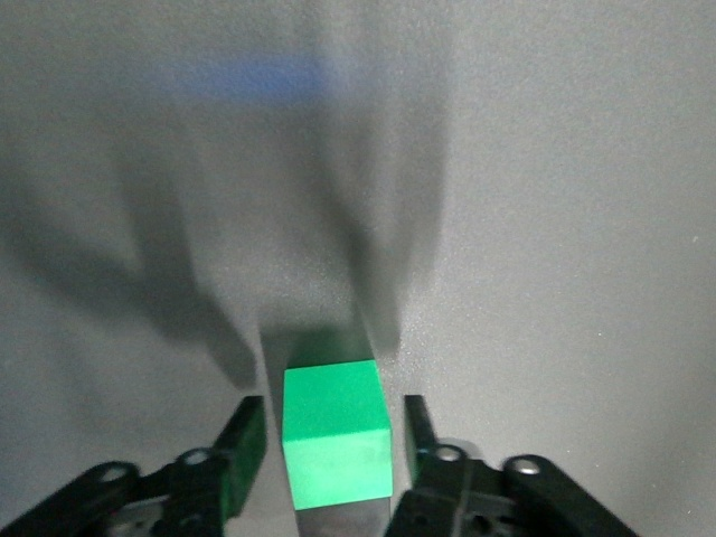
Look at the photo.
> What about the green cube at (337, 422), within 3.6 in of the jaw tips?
yes
